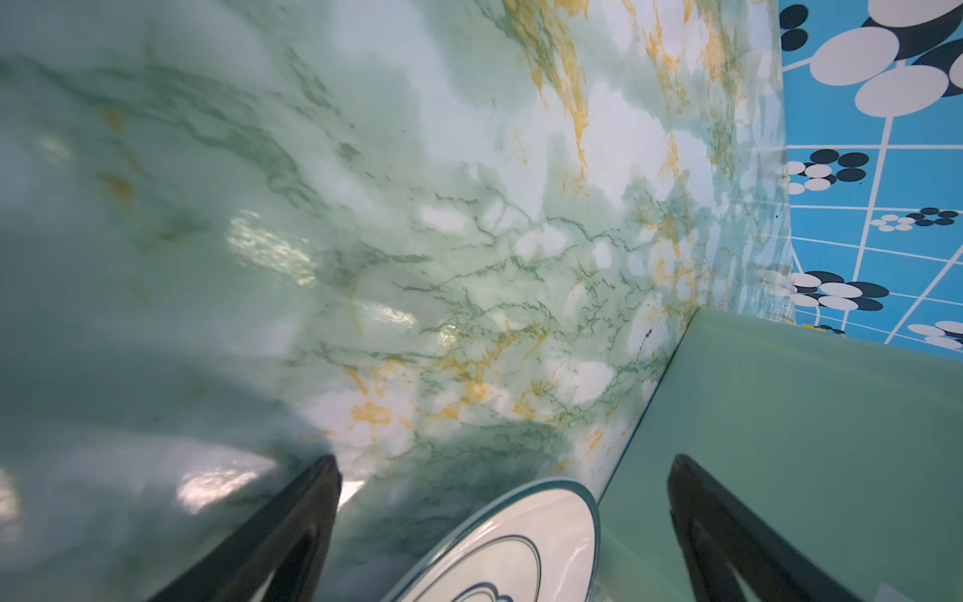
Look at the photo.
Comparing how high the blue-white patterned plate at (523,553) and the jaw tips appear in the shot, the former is lower.
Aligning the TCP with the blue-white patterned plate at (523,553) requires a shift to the right.
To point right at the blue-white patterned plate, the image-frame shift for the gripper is down.
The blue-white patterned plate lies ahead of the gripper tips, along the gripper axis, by 3.1 cm.
